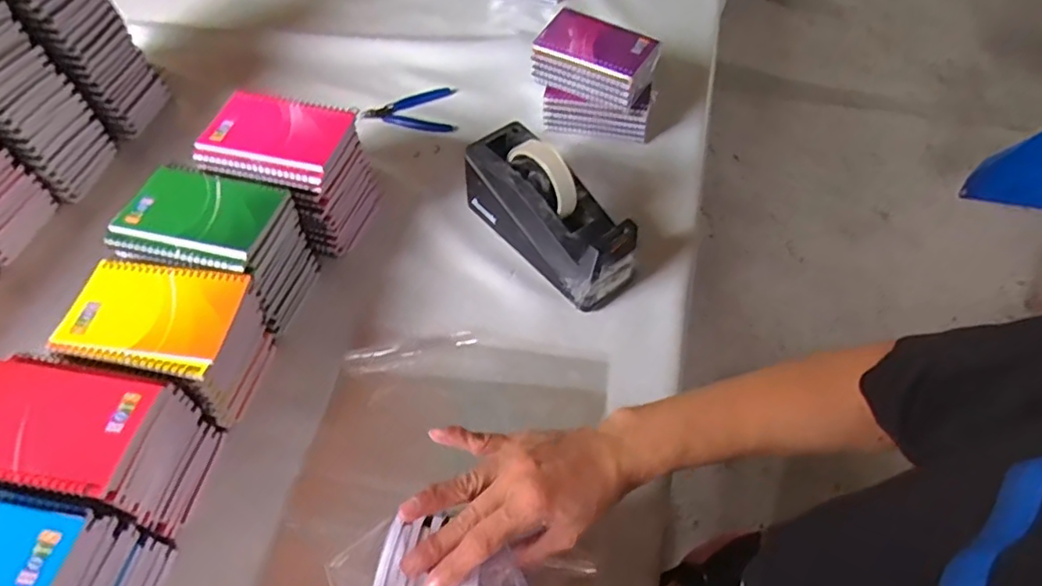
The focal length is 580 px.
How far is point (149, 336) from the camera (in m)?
0.463
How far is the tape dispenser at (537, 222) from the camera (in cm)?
61.7
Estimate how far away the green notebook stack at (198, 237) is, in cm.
56.2
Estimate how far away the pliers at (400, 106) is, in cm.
78.5
